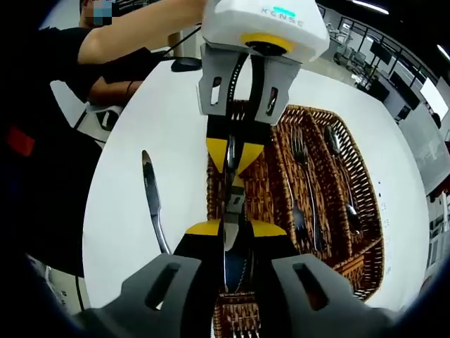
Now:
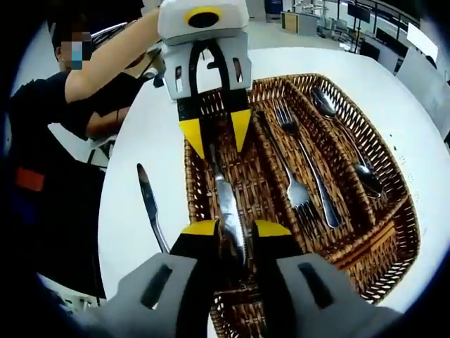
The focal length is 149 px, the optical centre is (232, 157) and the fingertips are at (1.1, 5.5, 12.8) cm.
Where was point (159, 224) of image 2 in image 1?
[160, 221]
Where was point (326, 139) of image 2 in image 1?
[329, 178]
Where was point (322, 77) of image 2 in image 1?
[338, 117]
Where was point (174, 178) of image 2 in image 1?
[182, 177]
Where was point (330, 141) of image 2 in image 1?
[332, 181]
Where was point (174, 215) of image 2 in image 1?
[178, 215]
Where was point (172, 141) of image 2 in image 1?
[185, 137]
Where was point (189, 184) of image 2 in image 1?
[210, 195]
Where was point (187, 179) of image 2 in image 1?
[209, 190]
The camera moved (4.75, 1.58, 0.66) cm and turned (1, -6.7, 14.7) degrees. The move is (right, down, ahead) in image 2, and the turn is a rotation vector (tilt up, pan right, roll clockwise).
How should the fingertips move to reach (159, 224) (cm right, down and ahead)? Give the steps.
Same point in image 1: (160, 221)
Lens distortion: too large to triangulate
Estimated depth ≈ 16.6 cm
Right of the camera ≈ -9.8 cm
Down from the camera ≈ 9.0 cm
Offset = (right, down, depth) − fingertips = (-9.8, 9.0, 16.6) − (1.1, 5.5, 12.8) = (-10.9, 3.5, 3.8) cm
Between the fingers? no
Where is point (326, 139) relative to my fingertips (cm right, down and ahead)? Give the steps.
Same point in image 1: (329, 178)
Lens distortion: too large to triangulate
Estimated depth ≈ 15.8 cm
Right of the camera ≈ 11.6 cm
Down from the camera ≈ -2.2 cm
Offset = (right, down, depth) − fingertips = (11.6, -2.2, 15.8) − (1.1, 5.5, 12.8) = (10.5, -7.7, 3.0) cm
Between the fingers? no
